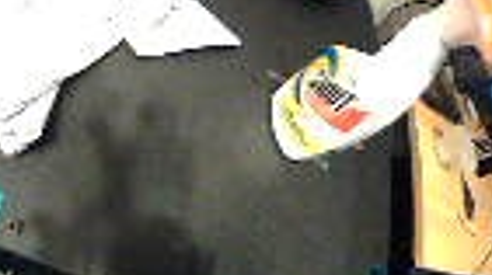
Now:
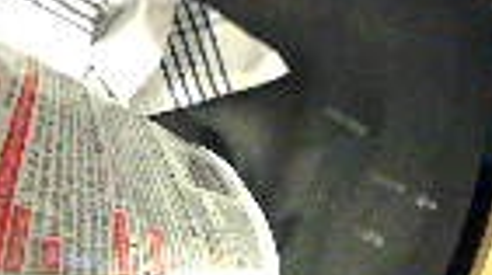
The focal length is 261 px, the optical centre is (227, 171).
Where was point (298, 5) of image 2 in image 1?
[244, 15]
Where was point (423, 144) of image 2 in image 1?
hidden
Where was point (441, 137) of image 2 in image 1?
hidden
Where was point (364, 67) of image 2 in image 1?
[290, 54]
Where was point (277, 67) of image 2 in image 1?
[235, 42]
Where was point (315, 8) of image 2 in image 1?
[255, 19]
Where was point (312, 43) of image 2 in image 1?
[254, 36]
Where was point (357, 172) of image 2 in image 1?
hidden
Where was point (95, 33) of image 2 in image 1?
out of view
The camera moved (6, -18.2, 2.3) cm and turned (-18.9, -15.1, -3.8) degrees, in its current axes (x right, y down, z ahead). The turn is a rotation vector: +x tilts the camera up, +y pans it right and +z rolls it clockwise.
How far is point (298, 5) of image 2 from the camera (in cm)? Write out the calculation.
Match in image 1: (244, 15)
Lens distortion: too large to triangulate
Estimated depth: about 23.9 cm
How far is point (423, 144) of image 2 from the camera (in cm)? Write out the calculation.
Match in image 1: hidden, so can't triangulate
Estimated depth: about 27.2 cm
